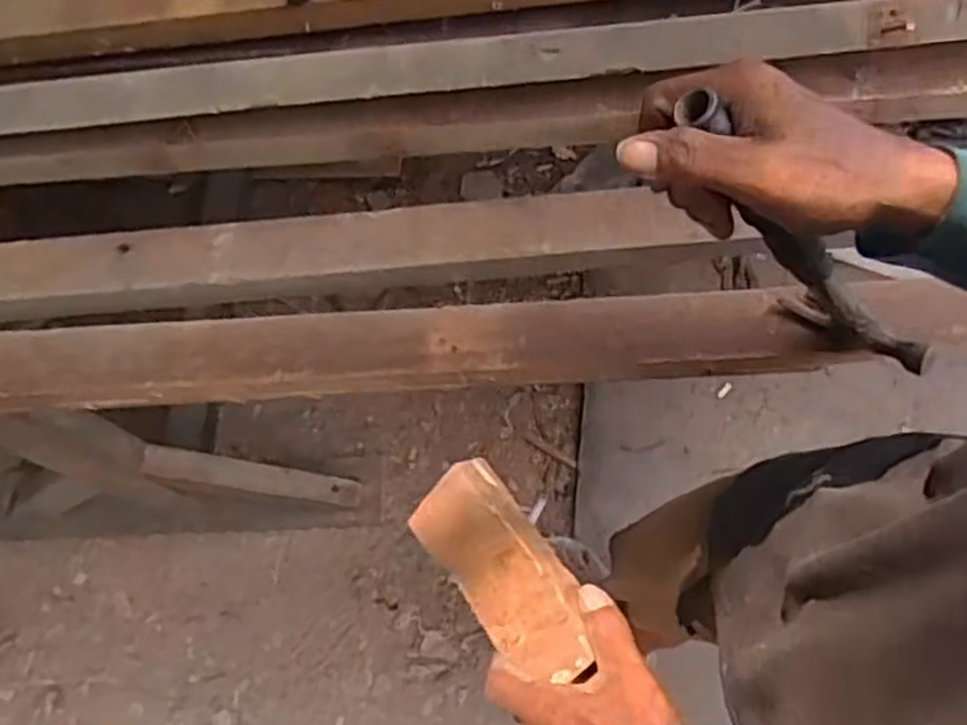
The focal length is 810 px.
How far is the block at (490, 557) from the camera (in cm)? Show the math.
Opposite edges: (441, 476), (581, 676)
True size ≈ 16.1 cm
Size in the image = √((581 − 441)² + (676 − 476)²) = 244 px
Depth = focal length × true size / size in the image = 810 × 16.1 / 244 = 53.4 cm
